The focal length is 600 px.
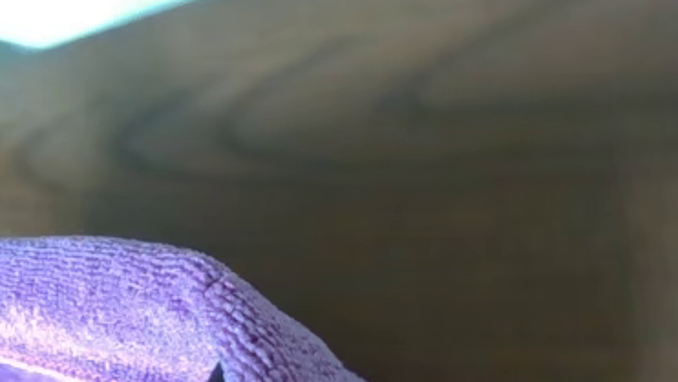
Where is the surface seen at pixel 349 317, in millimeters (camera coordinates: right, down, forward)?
(4, 57, 275)

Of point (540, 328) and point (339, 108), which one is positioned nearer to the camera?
point (540, 328)

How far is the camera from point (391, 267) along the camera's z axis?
0.901ft

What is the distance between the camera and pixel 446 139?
0.925ft

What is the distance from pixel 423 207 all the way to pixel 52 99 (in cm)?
31.7

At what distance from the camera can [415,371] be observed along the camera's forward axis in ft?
0.84

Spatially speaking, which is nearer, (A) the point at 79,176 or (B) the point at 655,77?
(B) the point at 655,77

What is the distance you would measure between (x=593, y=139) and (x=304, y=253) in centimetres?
13.6

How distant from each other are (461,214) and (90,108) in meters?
0.28

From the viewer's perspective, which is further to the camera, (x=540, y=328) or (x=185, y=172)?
(x=185, y=172)

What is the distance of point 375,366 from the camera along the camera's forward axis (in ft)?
0.86

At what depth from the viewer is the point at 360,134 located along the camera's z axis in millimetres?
303

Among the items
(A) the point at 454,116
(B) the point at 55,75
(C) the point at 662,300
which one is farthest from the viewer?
(B) the point at 55,75

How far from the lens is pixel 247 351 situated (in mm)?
86

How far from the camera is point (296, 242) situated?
0.983 feet

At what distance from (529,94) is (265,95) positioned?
142 mm

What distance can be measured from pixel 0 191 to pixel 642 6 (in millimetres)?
430

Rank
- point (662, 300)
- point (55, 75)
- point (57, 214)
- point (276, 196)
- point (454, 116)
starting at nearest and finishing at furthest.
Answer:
point (662, 300) < point (454, 116) < point (276, 196) < point (57, 214) < point (55, 75)

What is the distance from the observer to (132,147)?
0.38 meters

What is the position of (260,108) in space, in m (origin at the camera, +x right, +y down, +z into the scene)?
(-0.046, -0.047, 0.338)

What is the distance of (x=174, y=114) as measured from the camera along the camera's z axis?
36.9 cm

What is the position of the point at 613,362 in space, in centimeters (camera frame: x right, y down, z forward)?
(9.6, 6.1, 22.8)

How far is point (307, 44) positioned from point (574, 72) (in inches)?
5.54
